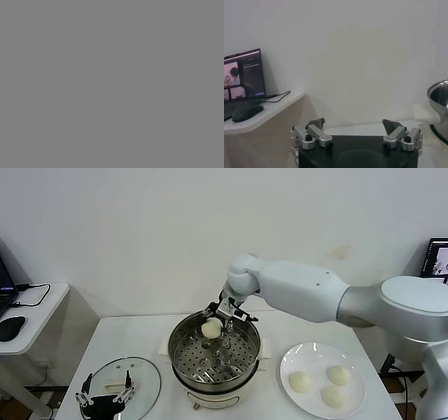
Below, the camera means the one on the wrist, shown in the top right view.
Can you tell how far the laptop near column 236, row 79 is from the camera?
I'd estimate 32.8 in.
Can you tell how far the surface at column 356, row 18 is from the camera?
I'd estimate 25.3 in.
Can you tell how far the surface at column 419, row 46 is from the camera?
I'd estimate 23.1 in.
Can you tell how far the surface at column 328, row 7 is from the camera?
I'd estimate 26.3 in.
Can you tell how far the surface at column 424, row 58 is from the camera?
I'd estimate 23.2 in.
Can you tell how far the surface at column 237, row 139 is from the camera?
I'd estimate 38.6 in.
